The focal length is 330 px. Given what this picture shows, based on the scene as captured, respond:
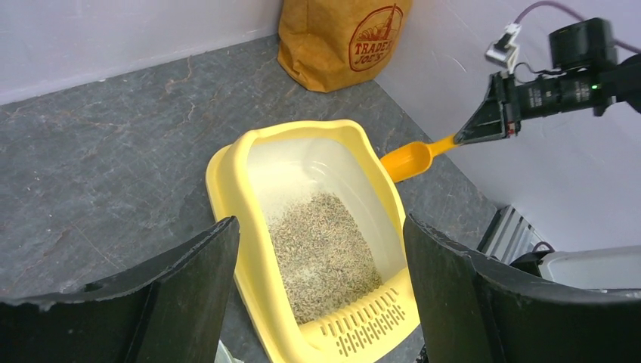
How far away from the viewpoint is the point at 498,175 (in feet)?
2.819

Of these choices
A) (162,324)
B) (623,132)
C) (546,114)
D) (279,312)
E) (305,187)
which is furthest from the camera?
(623,132)

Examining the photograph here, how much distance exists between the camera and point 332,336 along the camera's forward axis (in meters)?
0.416

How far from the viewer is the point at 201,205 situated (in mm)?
517

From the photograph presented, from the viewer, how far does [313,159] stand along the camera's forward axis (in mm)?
649

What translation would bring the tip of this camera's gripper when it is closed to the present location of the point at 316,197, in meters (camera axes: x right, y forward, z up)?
(-0.016, 0.466, -0.010)

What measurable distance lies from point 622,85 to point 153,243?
664 mm

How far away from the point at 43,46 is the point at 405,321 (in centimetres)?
64.5

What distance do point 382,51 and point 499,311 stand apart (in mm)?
781

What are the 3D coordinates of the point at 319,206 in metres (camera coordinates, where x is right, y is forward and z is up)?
(-0.012, 0.608, -0.044)

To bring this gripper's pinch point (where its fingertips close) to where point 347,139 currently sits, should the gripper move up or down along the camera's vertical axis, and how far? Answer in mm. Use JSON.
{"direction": "up", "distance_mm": 93}

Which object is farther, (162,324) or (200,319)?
(200,319)

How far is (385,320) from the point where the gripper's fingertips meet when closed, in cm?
36.5

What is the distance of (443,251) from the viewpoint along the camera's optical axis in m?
0.100

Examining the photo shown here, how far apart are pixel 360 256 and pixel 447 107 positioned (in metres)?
0.496

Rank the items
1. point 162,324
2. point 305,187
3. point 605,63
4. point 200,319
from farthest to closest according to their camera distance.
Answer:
point 305,187 → point 605,63 → point 200,319 → point 162,324

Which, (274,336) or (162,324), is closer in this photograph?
(162,324)

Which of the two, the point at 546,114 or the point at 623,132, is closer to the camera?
the point at 546,114

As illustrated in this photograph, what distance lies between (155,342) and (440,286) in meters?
0.080

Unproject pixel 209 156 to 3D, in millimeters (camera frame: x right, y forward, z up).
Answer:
(-201, 564, 45)

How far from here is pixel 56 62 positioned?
19.00 inches

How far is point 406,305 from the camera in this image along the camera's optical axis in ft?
1.576

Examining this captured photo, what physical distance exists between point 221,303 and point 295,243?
43.2 cm

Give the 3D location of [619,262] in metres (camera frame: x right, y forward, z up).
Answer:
(0.428, 0.471, -0.116)

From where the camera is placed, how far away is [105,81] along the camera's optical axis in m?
0.549

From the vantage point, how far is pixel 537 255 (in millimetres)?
593

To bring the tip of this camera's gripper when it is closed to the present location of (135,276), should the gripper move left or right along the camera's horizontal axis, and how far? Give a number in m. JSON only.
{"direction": "left", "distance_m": 0.046}
